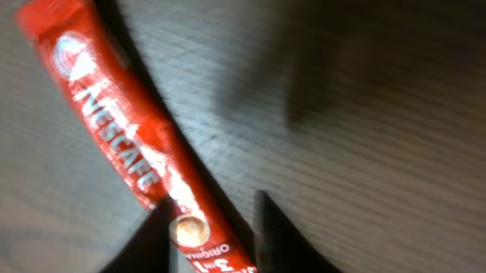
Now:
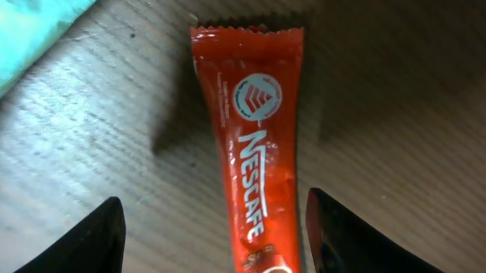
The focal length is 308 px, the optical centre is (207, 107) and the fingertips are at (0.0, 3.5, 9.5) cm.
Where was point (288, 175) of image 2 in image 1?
[163, 123]
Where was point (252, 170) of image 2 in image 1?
[107, 124]
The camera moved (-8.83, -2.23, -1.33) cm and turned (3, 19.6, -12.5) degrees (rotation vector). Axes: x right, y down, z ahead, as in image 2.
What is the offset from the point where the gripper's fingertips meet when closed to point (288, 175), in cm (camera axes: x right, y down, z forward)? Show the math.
Same point in image 1: (163, 123)
Lens distortion: small
Without the rotation = (163, 123) rotated by (-3, -19.6, 12.5) degrees = (41, 118)
Shift in x = 41 − 288 = -247 px
Pixels from centre = 41 − 207 = -166 px
Depth = (focal length × move right − pixels from centre × move ahead) / shift = (308 × (-8.83) − (-166) × (-1.33)) / (-247) = (-2719.64 − 220.78) / (-247) = -2940.42 / (-247) = 11.9 cm
Right of the camera = (x − centre x) × depth / focal length = (288 − 207) × 11.9 / 308 = 3.1 cm
Down from the camera = (y − centre y) × depth / focal length = (175 − 107) × 11.9 / 308 = 2.6 cm
From the fingertips = (right, down, depth) − fingertips = (3.1, 2.6, 11.9) − (0.0, 3.5, 9.5) = (3.1, -0.9, 2.4) cm
If I closed now, would that point be between the fingertips? no
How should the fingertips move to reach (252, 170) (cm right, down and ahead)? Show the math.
Same point in image 1: (107, 124)
Lens distortion: small
Without the rotation = (107, 124) rotated by (-3, -19.6, 12.5) degrees = (-33, 106)
Shift in x = -33 − 252 = -285 px
Pixels from centre = -33 − 207 = -240 px
Depth = (focal length × move right − pixels from centre × move ahead) / shift = (308 × (-8.83) − (-240) × (-1.33)) / (-285) = (-2719.64 − 319.2) / (-285) = -3038.84 / (-285) = 10.7 cm
Right of the camera = (x − centre x) × depth / focal length = (252 − 207) × 10.7 / 308 = 1.6 cm
Down from the camera = (y − centre y) × depth / focal length = (170 − 107) × 10.7 / 308 = 2.2 cm
From the fingertips = (right, down, depth) − fingertips = (1.6, 2.2, 10.7) − (0.0, 3.5, 9.5) = (1.6, -1.3, 1.2) cm
If I closed now, would that point be between the fingertips? no
